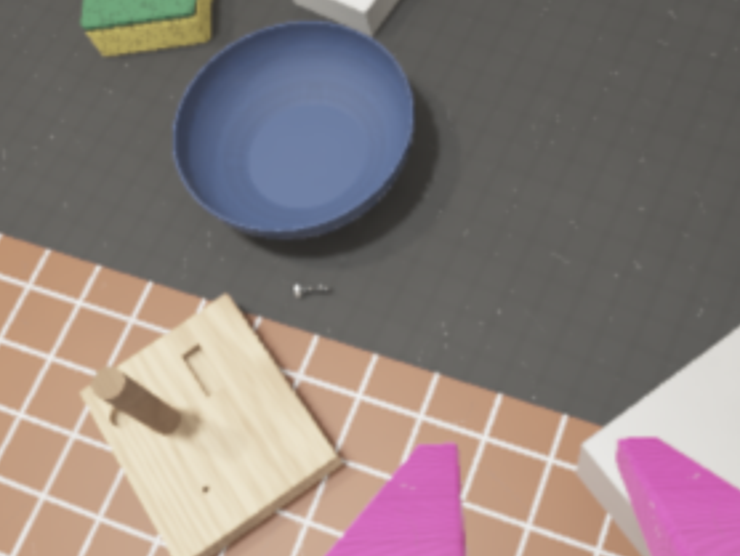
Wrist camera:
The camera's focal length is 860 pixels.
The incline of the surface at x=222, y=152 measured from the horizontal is 28 degrees.
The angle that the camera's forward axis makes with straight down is 27 degrees.
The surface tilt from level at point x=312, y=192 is 2 degrees.
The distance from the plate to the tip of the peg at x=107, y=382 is 7 centimeters.
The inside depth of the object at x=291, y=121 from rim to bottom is 3 centimeters.
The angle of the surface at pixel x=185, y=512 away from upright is 90 degrees.
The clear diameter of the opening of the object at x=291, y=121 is 14 centimeters.
